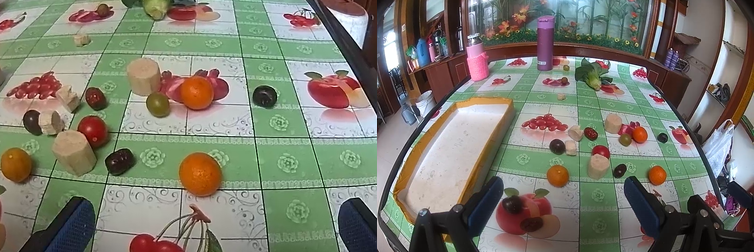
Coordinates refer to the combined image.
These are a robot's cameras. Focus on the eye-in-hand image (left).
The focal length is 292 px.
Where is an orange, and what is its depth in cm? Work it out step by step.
Pixel: (200, 174)
Edges: (200, 152), (200, 196)
Span in pixels = 196 - 152 = 44 px
Physical span ≈ 3.5 cm
Depth = focal length × physical span / span in pixels = 292 × 3.5 / 44 = 23.2 cm
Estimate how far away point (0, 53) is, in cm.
38.6
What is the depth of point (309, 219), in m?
0.220
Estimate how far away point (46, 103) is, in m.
0.304
